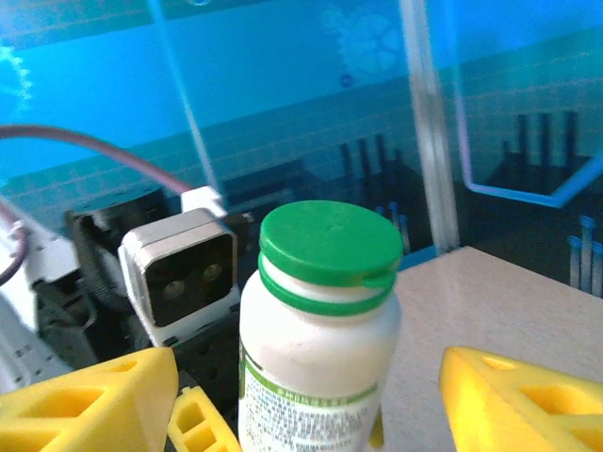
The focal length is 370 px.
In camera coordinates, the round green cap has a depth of 9.7 centimeters.
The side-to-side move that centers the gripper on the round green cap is 0.6 centimeters right.
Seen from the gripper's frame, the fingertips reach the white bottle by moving 0.3 centimeters right, 1.1 centimeters up and 0.7 centimeters forward.
